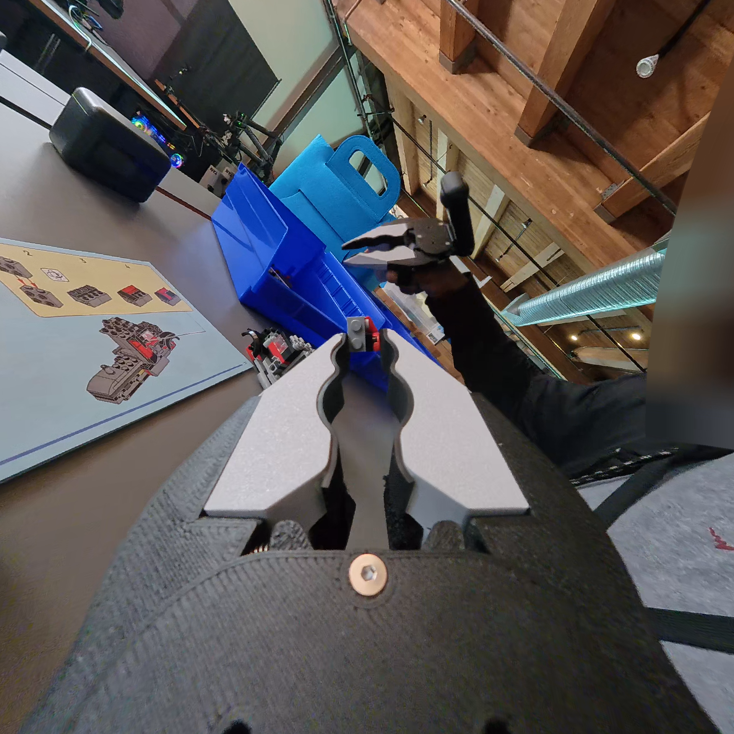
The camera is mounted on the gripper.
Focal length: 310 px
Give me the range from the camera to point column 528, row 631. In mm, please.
Its depth is about 44 mm.
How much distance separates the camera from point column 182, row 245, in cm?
35.3 cm or so.
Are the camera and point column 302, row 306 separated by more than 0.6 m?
No
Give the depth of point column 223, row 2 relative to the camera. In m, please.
It's 3.044 m away.
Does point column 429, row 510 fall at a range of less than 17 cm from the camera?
Yes
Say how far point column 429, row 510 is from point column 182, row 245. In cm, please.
approx 40.1 cm
